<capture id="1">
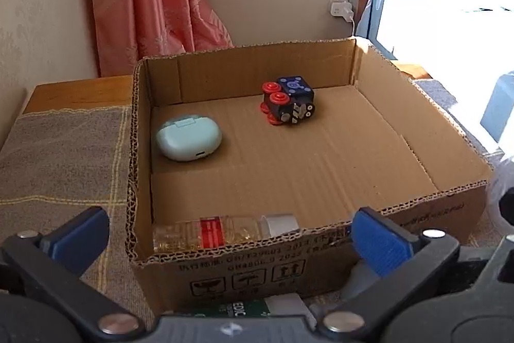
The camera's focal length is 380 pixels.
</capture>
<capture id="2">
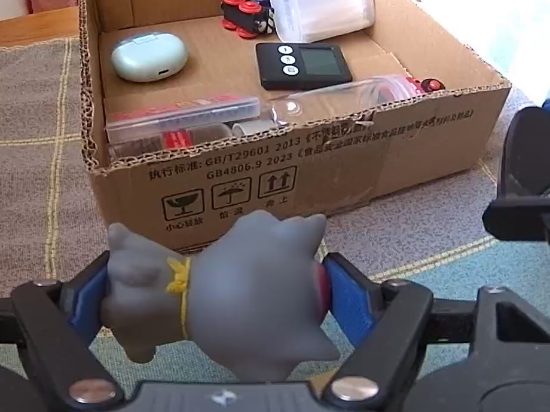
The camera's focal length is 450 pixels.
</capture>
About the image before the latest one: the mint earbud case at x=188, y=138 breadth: 0.059 m
